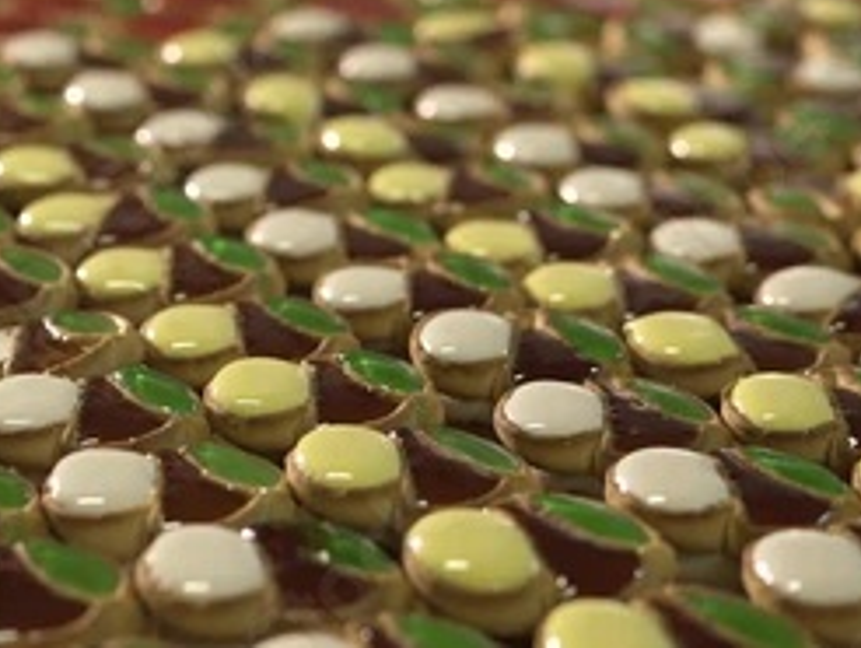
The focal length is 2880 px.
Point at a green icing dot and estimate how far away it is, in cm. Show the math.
Position in the image: (796, 471)
Edge pixels: (743, 450), (845, 492)
Size in pixels = √((845 - 743)² + (492 - 450)²) = 110 px
True size ≈ 2.0 cm
Depth = focal length × true size / size in pixels = 2880 × 2.0 / 110 = 52.4 cm
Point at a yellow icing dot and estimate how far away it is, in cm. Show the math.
Position in the image: (470, 551)
Edge pixels: (404, 541), (540, 562)
Size in pixels = √((540 - 404)² + (562 - 541)²) = 138 px
True size ≈ 2.4 cm
Depth = focal length × true size / size in pixels = 2880 × 2.4 / 138 = 50.1 cm
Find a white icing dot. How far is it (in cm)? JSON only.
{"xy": [813, 569], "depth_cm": 49.1}
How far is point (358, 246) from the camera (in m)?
0.613
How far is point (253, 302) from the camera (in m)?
0.582
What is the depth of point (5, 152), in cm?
65.7
